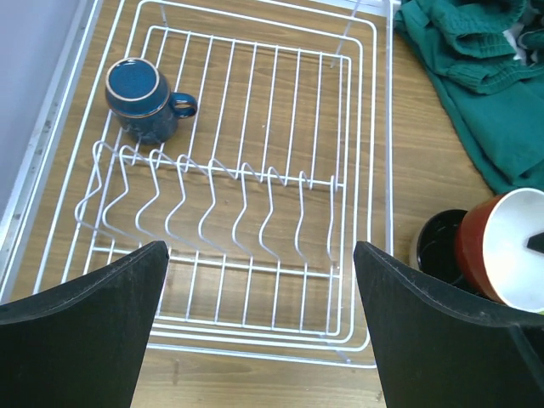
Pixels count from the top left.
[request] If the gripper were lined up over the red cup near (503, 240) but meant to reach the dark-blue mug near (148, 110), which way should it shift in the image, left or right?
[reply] left
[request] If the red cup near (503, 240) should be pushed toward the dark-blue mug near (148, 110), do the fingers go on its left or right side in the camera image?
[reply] right
